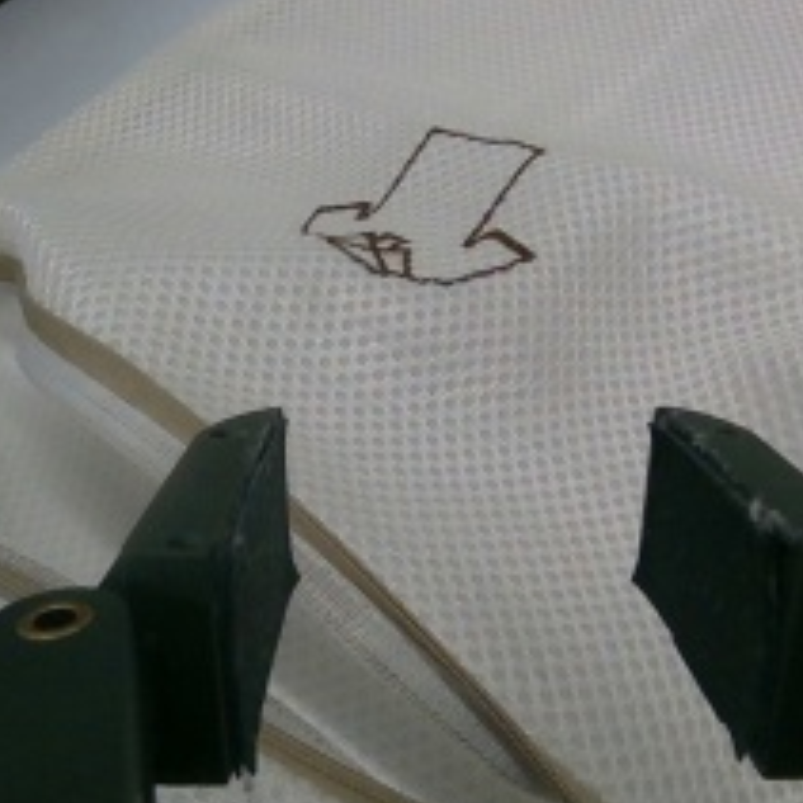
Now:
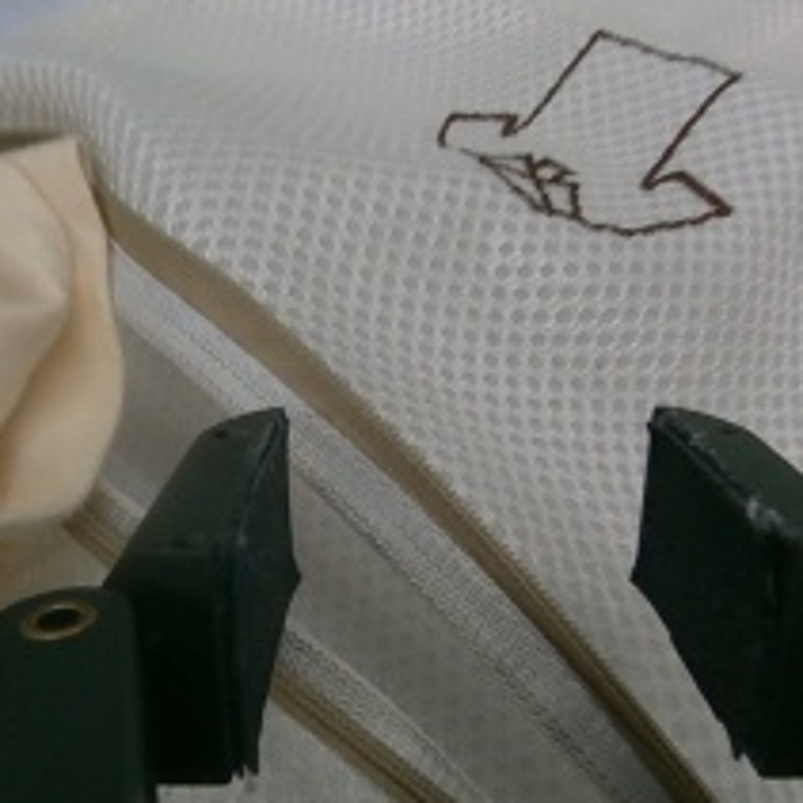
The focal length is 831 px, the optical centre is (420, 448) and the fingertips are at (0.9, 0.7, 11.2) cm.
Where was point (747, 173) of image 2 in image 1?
[547, 225]
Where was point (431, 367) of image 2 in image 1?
[290, 406]
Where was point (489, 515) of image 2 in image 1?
[342, 525]
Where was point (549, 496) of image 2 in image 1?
[390, 500]
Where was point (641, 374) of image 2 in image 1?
[466, 394]
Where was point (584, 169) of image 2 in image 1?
[417, 237]
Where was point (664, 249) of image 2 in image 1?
[477, 292]
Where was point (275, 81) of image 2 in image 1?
[166, 200]
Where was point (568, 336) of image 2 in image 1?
[404, 370]
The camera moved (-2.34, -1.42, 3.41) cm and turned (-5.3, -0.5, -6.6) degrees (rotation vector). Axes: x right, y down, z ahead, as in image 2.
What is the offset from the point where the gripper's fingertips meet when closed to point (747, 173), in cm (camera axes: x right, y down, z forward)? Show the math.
Match in image 1: (547, 225)
Lens distortion: small
With the camera's turn undone = (547, 225) rotated by (5.3, 0.5, 6.6) degrees = (588, 157)
Disparity in x = 588 - 747 = -159 px
Pixels from centre = 588 - 420 = 168 px
Depth = (focal length × move right - pixels from centre × move ahead) / disparity = (831 × (-2.34) - 168 × 3.41) / (-159) = (-1944.54 - 572.88) / (-159) = -2517.42 / (-159) = 15.8 cm
Right of the camera = (x - centre x) × depth / focal length = (747 - 420) × 15.8 / 831 = 6.2 cm
Down from the camera = (y - centre y) × depth / focal length = (173 - 448) × 15.8 / 831 = -5.2 cm
From the fingertips = (right, down, depth) - fingertips = (6.2, -5.2, 15.8) - (0.9, 0.7, 11.2) = (5.3, -5.9, 4.6) cm
Between the fingers? no
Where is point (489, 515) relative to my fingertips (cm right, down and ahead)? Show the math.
Match in image 1: (342, 525)
Lens distortion: small
With the camera's turn undone = (342, 525) rotated by (5.3, 0.5, 6.6) degrees = (346, 439)
Disparity in x = 346 - 489 = -143 px
Pixels from centre = 346 - 420 = -74 px
Depth = (focal length × move right - pixels from centre × move ahead) / disparity = (831 × (-2.34) - (-74) × 3.41) / (-143) = (-1944.54 - (-252.34)) / (-143) = -1692.2 / (-143) = 11.8 cm
Right of the camera = (x - centre x) × depth / focal length = (489 - 420) × 11.8 / 831 = 1.0 cm
Down from the camera = (y - centre y) × depth / focal length = (515 - 448) × 11.8 / 831 = 1.0 cm
From the fingertips = (right, down, depth) - fingertips = (1.0, 1.0, 11.8) - (0.9, 0.7, 11.2) = (0.1, 0.3, 0.6) cm
Between the fingers? yes
